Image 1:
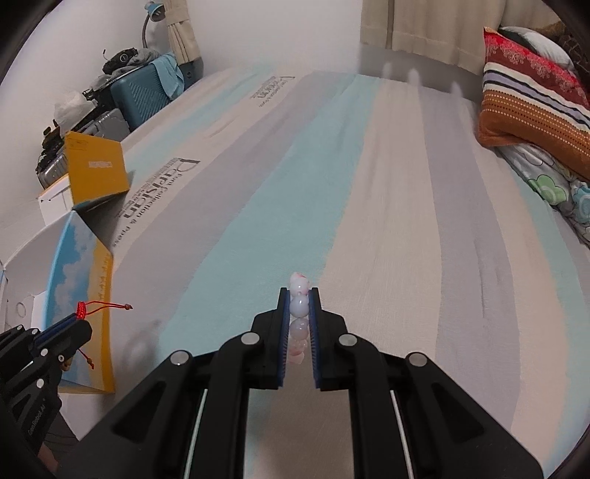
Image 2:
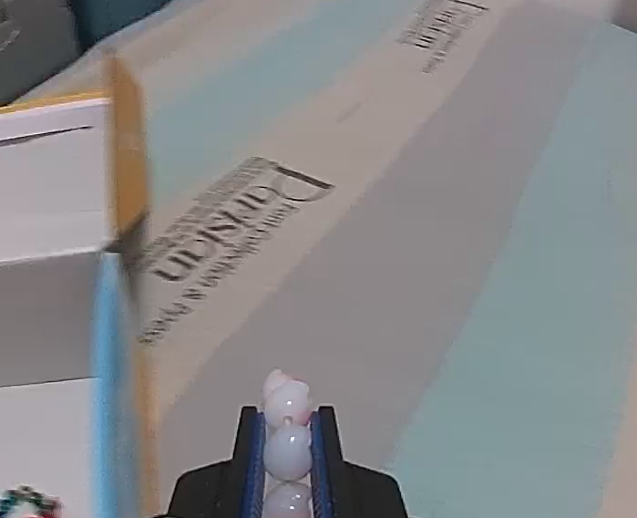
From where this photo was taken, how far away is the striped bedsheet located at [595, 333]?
approximately 17.0 inches
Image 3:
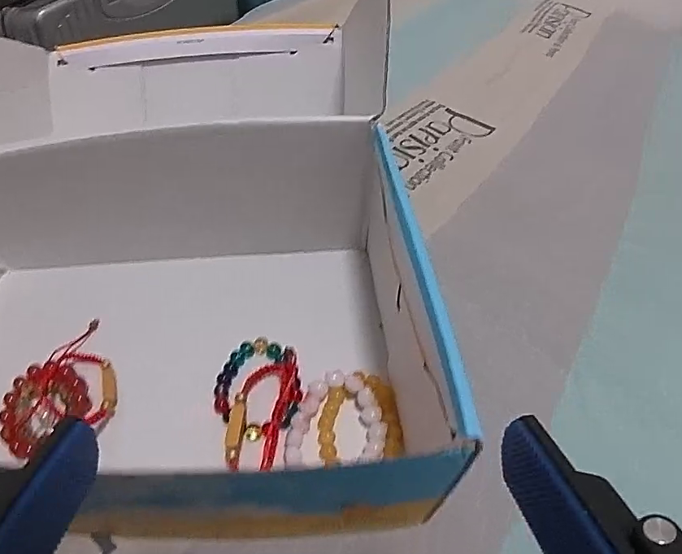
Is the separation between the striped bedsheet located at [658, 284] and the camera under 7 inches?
no
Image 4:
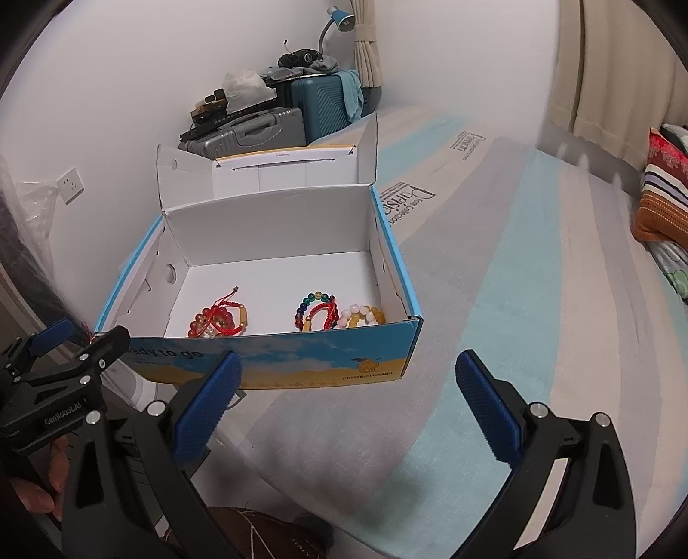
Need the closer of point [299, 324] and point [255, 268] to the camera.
point [299, 324]
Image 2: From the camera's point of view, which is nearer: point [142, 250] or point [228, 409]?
point [228, 409]
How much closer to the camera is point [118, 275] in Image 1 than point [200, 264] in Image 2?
8.3 inches
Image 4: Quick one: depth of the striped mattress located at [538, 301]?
approximately 13.6 inches
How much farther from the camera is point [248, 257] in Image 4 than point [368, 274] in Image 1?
6.2 inches
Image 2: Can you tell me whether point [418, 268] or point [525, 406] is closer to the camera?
point [525, 406]
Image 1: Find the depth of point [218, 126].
approximately 21.7 inches
